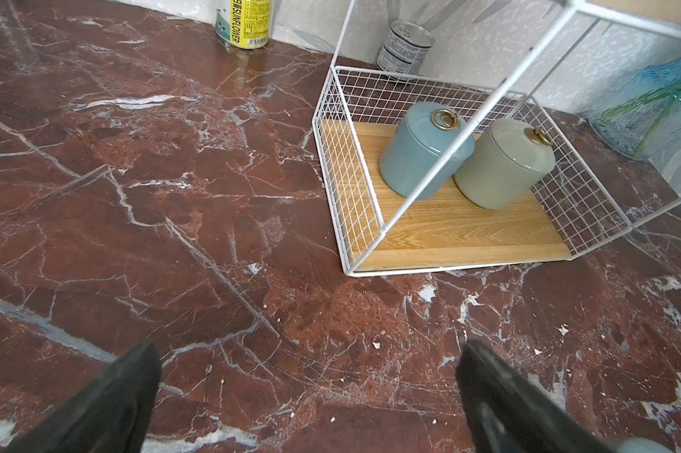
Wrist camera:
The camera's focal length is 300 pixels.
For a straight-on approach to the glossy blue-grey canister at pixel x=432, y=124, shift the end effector 123 mm right and 2 mm up.
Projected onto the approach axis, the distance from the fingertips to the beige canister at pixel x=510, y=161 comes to 225 mm.
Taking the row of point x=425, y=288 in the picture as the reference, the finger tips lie below it.
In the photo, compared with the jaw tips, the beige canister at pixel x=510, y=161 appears higher.
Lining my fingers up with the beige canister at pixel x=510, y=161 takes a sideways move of 208 mm right.
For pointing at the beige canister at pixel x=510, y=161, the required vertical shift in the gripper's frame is down.
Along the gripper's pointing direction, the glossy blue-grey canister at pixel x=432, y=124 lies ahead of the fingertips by 230 mm.
